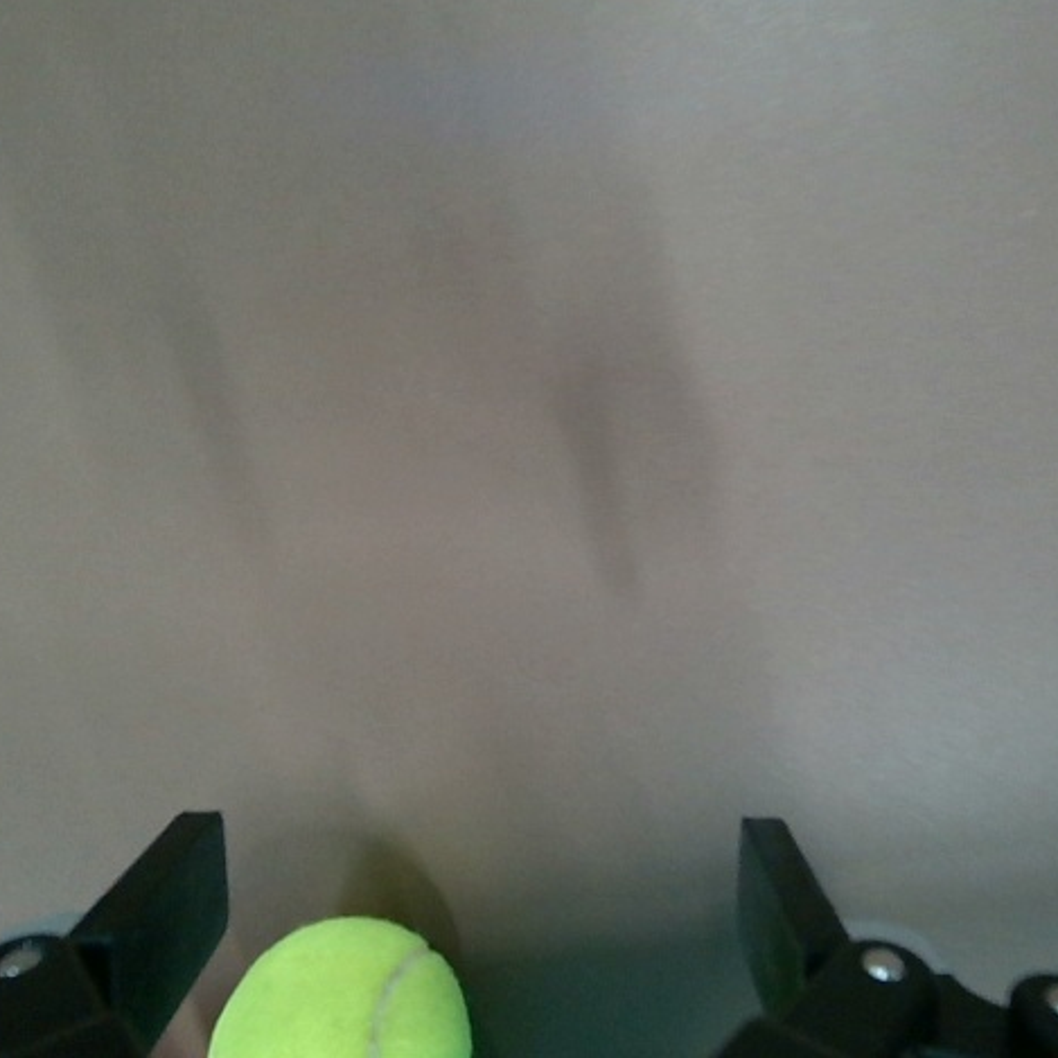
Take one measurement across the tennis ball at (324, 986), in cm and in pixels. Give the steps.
Real size ≈ 5.5 cm
Opposite edges: (237, 986), (459, 986)
Size in pixels = 459 - 237 = 222 px
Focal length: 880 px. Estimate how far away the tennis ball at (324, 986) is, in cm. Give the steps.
Depth = focal length × real size / size in pixels = 880 × 5.5 / 222 = 21.8 cm
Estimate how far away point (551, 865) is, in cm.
24.0
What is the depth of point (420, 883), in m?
0.25
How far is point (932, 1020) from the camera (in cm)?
9.7
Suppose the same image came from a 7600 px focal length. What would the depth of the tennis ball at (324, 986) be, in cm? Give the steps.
Depth = focal length × real size / size in pixels = 7600 × 5.5 / 222 = 188.3 cm
